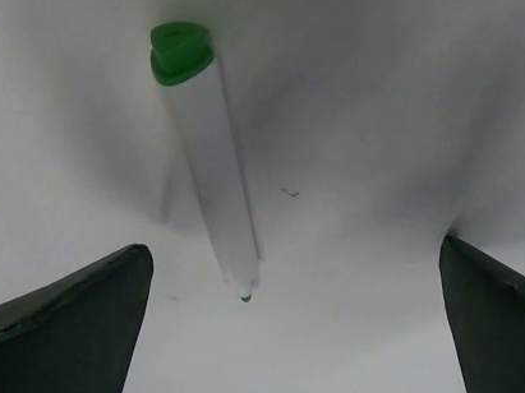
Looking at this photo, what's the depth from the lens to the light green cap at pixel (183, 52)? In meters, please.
0.099 meters
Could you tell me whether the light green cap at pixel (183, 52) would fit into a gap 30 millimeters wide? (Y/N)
Y
